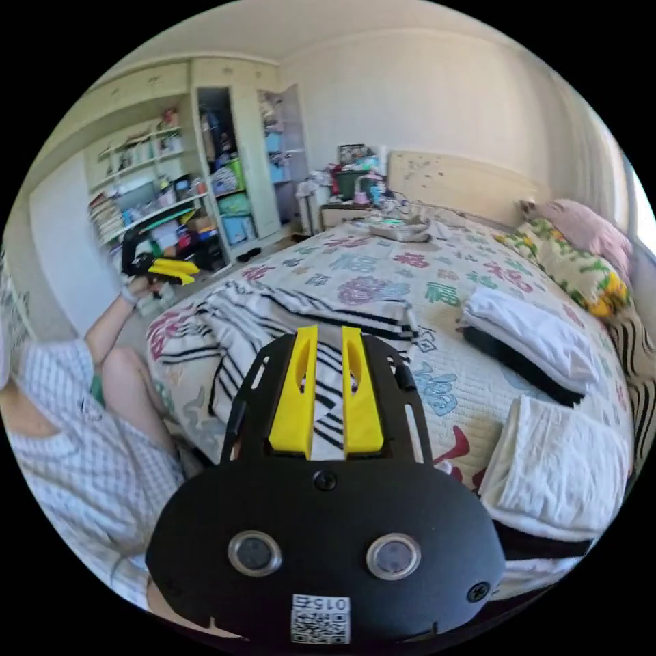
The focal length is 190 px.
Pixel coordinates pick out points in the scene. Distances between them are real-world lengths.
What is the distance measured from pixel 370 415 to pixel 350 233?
1223mm

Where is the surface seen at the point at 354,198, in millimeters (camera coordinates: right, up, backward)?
(322, 1525, -1896)

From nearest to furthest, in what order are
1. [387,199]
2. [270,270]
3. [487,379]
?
[487,379], [270,270], [387,199]

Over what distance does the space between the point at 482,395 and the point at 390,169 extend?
2647 millimetres

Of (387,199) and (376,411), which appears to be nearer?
(376,411)

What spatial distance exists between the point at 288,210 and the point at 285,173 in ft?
2.154

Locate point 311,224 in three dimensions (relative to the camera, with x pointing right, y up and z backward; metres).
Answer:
(-0.198, 1.422, -2.333)

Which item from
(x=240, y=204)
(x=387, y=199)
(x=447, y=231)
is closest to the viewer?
(x=447, y=231)

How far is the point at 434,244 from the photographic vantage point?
87.2 cm

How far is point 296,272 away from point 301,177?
114.41 inches

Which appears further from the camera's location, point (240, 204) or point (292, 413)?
point (240, 204)

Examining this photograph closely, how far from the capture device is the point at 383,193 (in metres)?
1.807

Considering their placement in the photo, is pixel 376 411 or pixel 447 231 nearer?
pixel 376 411

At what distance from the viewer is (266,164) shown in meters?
2.101

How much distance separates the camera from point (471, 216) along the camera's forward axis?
5.163ft

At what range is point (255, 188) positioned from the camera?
7.075ft

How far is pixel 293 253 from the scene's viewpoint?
0.884 metres

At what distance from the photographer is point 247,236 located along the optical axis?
2542 millimetres

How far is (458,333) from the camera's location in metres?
0.393

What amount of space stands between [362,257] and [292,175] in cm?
298.6

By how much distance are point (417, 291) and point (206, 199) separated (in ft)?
8.595

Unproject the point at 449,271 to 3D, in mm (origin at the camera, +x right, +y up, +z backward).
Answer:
(463, 226, -620)

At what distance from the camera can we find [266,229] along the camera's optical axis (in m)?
2.642
